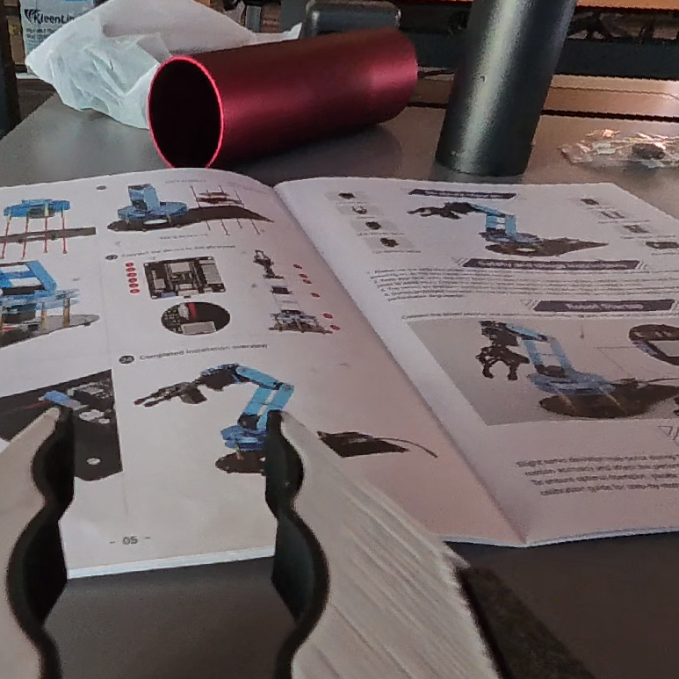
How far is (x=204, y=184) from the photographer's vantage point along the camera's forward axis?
0.389 metres

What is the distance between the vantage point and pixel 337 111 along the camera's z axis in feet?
1.631

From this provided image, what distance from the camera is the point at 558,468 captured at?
22.3 cm

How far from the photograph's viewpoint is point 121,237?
32.2cm

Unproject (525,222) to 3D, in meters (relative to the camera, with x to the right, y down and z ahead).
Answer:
(0.088, -0.053, 0.420)

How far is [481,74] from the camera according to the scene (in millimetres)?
473

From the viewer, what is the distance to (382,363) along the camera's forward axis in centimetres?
26.1

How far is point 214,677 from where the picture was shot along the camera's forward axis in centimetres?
13.8

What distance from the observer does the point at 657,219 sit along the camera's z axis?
449 mm

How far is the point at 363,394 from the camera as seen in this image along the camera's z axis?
0.238 meters
